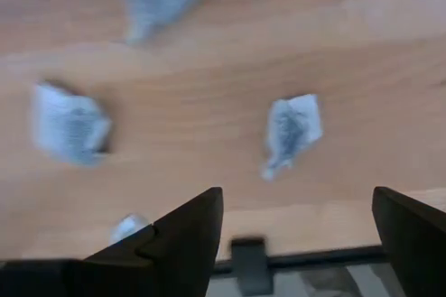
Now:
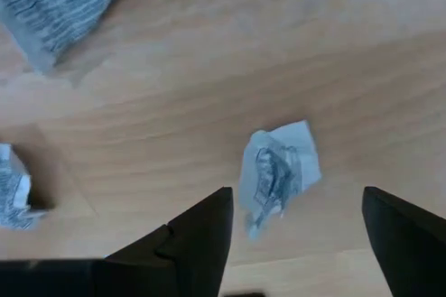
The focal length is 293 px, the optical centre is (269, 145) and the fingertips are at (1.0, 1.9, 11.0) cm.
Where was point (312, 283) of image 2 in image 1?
[305, 229]
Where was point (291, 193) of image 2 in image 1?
[300, 146]
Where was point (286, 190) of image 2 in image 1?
[297, 143]
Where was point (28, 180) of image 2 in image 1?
[100, 126]
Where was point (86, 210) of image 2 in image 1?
[139, 155]
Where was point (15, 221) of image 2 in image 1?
[83, 159]
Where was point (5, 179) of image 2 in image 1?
[83, 124]
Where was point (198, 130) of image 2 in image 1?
[237, 96]
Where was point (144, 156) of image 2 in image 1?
[193, 113]
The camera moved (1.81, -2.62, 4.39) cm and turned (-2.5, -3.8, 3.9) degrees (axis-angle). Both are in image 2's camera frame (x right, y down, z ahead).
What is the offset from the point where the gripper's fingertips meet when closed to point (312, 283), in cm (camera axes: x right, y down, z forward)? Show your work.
Match in image 1: (305, 229)
Lens distortion: small
With the camera's turn undone = (305, 229) rotated by (2.5, 3.8, -3.9) degrees = (330, 213)
Disparity in y = 213 − 283 = -70 px
Pixels from centre = 213 − 145 = 68 px
Depth = (focal length × move down − pixels from centre × move ahead) ÷ disparity = (293 × (-2.62) − 68 × 4.39) ÷ (-70) = (-767.66 − 298.52) ÷ (-70) = -1066.18 ÷ (-70) = 15.2 cm
Right of the camera = (x − centre x) × depth ÷ focal length = (312 − 269) × 15.2 ÷ 293 = 2.2 cm
Down from the camera = (y − centre y) × depth ÷ focal length = (283 − 145) × 15.2 ÷ 293 = 7.2 cm
Offset = (right, down, depth) − fingertips = (2.2, 7.2, 15.2) − (1.0, 1.9, 11.0) = (1.2, 5.3, 4.2) cm
Between the fingers? no
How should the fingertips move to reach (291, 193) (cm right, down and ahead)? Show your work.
Match in image 1: (300, 146)
Lens distortion: small
With the camera's turn undone = (300, 146) rotated by (2.5, 3.8, -3.9) degrees = (319, 130)
Disparity in y = 130 − 193 = -63 px
Pixels from centre = 130 − 145 = -15 px
Depth = (focal length × move down − pixels from centre × move ahead) ÷ disparity = (293 × (-2.62) − (-15) × 4.39) ÷ (-63) = (-767.66 − (-65.85)) ÷ (-63) = -701.81 ÷ (-63) = 11.1 cm
Right of the camera = (x − centre x) × depth ÷ focal length = (291 − 269) × 11.1 ÷ 293 = 0.8 cm
Down from the camera = (y − centre y) × depth ÷ focal length = (193 − 145) × 11.1 ÷ 293 = 1.8 cm
Offset = (right, down, depth) − fingertips = (0.8, 1.8, 11.1) − (1.0, 1.9, 11.0) = (-0.2, -0.1, 0.1) cm
Between the fingers? yes
